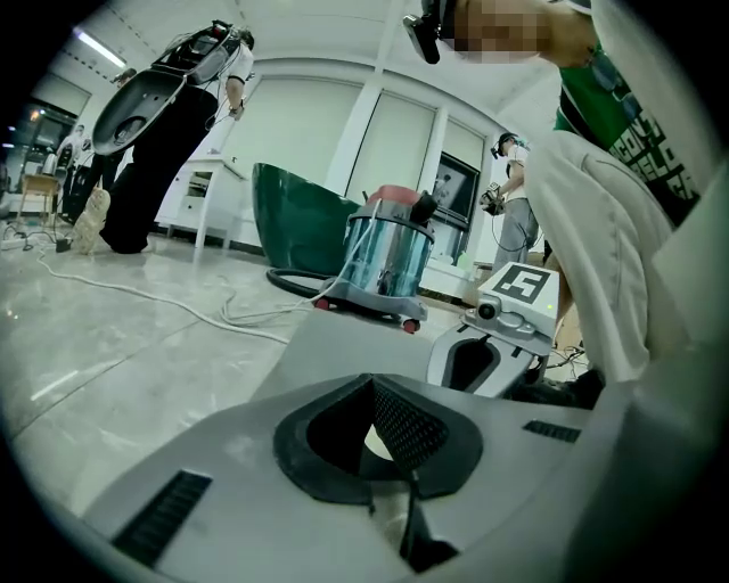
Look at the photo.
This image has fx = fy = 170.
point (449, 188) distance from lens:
1.95m
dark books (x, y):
not in this picture
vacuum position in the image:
(385, 256)
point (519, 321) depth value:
0.14m
